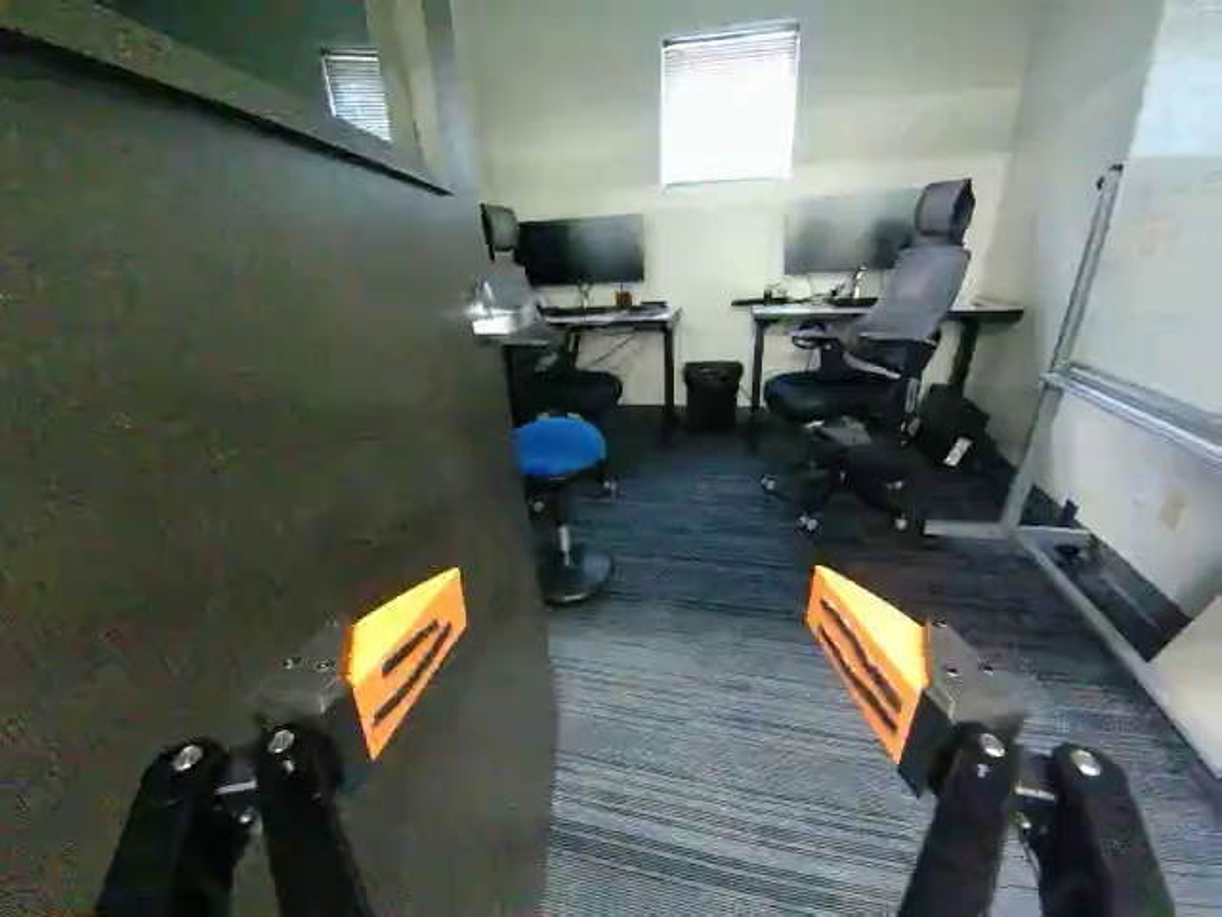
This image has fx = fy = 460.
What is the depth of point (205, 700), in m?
0.232
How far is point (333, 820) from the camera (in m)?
0.088
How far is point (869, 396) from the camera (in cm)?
172.9
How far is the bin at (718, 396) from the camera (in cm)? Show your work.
Actual span ~ 30.0 cm
Endpoints: (688, 396), (736, 396)
Span in pixels = 736 - 688 = 48 px
Distance = focal length * actual span / span in pixels = 460 * 30.0 / 48 = 287.5 cm
